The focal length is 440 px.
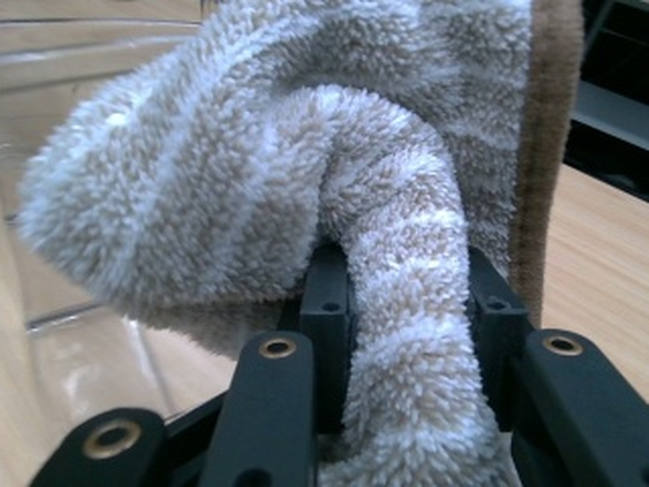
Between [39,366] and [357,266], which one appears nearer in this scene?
[357,266]

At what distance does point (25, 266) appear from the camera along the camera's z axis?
23.0cm

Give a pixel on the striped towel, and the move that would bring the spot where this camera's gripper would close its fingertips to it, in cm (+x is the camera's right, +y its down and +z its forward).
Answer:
(335, 171), offset (-1.5, -2.0, -2.9)

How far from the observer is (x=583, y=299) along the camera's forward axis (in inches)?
10.94

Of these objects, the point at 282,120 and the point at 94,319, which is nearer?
the point at 282,120

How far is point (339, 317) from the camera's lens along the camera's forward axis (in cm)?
7.2

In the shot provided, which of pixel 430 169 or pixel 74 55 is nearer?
pixel 430 169

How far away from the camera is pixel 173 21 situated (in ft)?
1.81

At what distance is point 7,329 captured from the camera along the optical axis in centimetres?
20.3

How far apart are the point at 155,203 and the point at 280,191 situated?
2.2cm

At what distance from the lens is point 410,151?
0.08 metres

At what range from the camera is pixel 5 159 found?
0.29 meters

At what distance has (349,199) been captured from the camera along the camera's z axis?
8.4cm

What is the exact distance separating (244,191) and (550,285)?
0.872ft

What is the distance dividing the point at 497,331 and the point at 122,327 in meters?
0.19

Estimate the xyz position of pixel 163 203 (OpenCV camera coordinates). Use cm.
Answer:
(-2.8, -0.7, 7.9)

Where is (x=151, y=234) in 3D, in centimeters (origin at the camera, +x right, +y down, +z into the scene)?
(-3.0, -0.2, 8.0)

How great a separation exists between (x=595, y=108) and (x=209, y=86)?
1953 millimetres
